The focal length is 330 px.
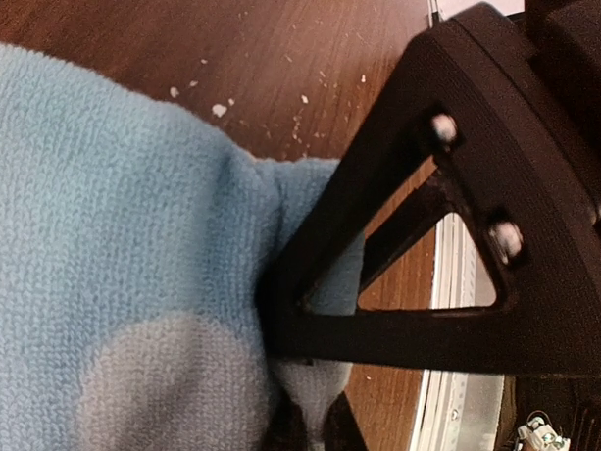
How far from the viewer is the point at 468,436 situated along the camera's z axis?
28.9 centimetres

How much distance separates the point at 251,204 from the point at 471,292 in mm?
289

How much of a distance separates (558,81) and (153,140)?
0.072m

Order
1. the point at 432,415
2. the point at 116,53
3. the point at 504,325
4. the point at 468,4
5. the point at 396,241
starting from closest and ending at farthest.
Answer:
the point at 504,325 < the point at 116,53 < the point at 396,241 < the point at 432,415 < the point at 468,4

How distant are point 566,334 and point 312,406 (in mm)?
63

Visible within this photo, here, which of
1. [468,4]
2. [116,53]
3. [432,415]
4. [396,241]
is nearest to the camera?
[116,53]

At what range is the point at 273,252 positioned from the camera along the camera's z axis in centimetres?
8.1

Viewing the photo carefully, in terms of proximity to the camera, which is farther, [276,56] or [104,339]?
[276,56]

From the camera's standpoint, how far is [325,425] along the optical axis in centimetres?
7.5

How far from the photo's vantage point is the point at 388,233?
10.5 centimetres

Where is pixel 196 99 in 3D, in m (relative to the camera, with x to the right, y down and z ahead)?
(-0.030, -0.036, 0.086)

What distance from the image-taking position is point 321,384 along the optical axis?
7.8 centimetres

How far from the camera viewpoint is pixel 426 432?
0.192 meters

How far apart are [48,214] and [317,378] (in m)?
0.071

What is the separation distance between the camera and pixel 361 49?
6.84 inches

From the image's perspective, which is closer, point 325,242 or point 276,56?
point 325,242

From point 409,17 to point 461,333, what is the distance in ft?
1.115

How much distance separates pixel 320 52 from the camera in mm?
138

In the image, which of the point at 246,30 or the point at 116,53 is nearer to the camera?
the point at 116,53

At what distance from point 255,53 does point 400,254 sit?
0.087 m

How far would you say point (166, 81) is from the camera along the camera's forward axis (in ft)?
0.259

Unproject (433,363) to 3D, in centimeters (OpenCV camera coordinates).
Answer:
(2.2, 2.3, 4.9)

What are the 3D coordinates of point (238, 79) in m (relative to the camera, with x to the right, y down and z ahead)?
(-0.020, -0.047, 0.099)
